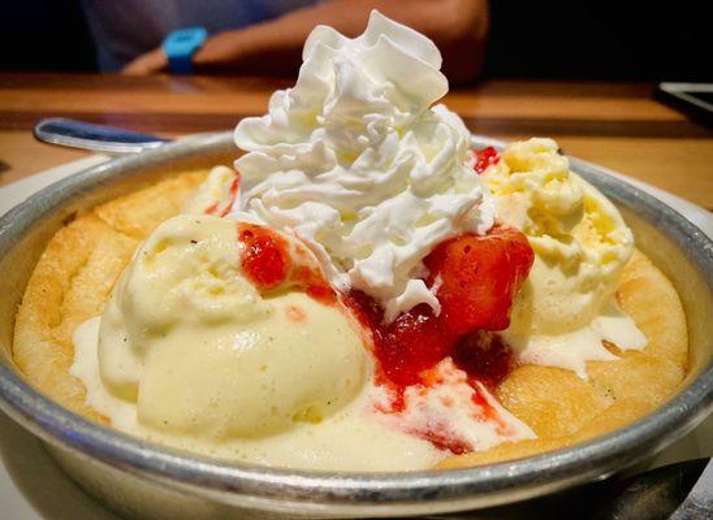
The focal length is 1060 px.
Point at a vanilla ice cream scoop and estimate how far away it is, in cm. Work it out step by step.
Position in the image: (221, 339)
Opposite edges: (112, 295), (354, 394)
Apparent span = √((354 - 112)² + (394 - 295)²) = 261 px
Real span ≈ 5.7 cm
Distance from the camera = focal length · real span / apparent span = 1060 · 5.7 / 261 = 23.1 cm
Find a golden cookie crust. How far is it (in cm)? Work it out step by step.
Position in the image: (523, 390)
Opposite edges: (29, 281), (679, 380)
Apparent span = √((679 - 29)² + (380 - 281)²) = 657 px
Real span ≈ 16.3 cm
Distance from the camera = focal length · real span / apparent span = 1060 · 16.3 / 657 = 26.3 cm
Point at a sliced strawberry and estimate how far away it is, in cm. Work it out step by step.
Position in the image: (479, 278)
Opposite edges: (446, 325), (513, 229)
Apparent span = √((513 - 446)² + (325 - 229)²) = 117 px
Real span ≈ 2.7 cm
Distance from the camera = focal length · real span / apparent span = 1060 · 2.7 / 117 = 24.5 cm
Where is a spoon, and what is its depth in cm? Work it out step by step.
Position in the image: (94, 137)
Opposite edges: (34, 129), (167, 142)
Apparent span = √((167 - 34)² + (142 - 129)²) = 134 px
Real span ≈ 4.7 cm
Distance from the camera = focal length · real span / apparent span = 1060 · 4.7 / 134 = 37.2 cm
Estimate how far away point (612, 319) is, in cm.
27.8
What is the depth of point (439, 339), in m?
0.25
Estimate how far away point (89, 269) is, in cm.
28.6
